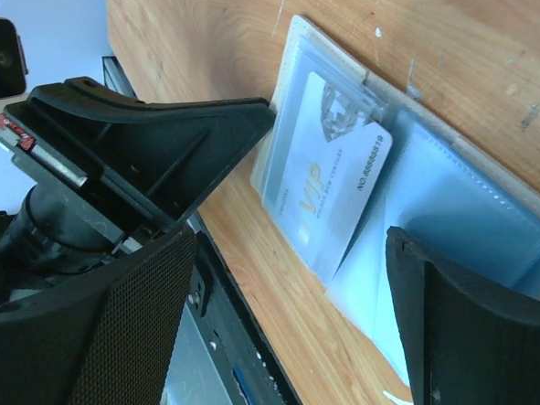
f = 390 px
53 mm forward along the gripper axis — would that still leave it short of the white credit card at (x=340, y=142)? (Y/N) N.
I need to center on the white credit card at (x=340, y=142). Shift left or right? Right.
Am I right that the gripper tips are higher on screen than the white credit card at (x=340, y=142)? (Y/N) N.
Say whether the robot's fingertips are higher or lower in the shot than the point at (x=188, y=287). Higher.
